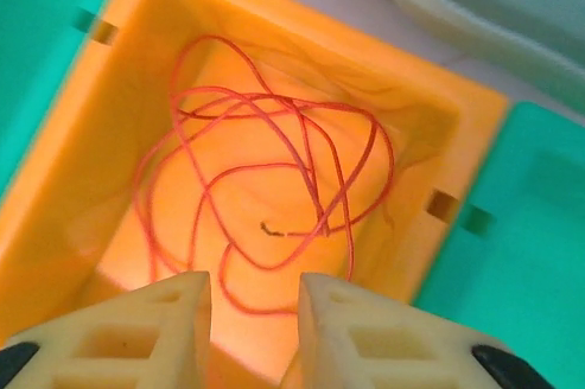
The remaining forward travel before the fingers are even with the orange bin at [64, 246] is seven centimetres.
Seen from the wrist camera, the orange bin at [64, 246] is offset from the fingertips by seven centimetres to the left.
